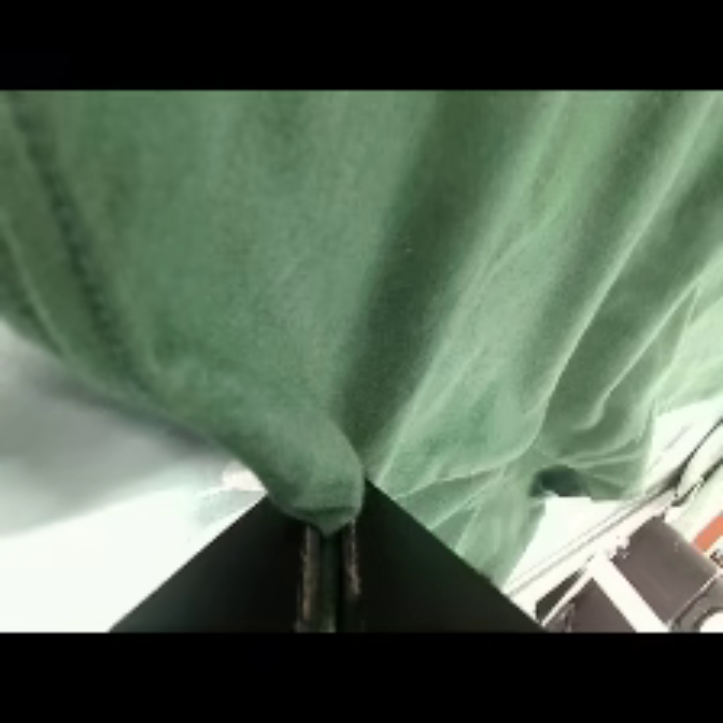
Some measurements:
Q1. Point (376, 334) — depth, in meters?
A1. 0.143m

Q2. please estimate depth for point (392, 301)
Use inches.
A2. 5.5in

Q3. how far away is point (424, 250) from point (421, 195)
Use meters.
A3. 0.011m

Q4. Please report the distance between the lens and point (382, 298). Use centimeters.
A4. 13.8cm

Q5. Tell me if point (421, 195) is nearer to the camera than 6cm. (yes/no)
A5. no

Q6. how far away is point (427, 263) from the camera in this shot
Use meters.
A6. 0.134m

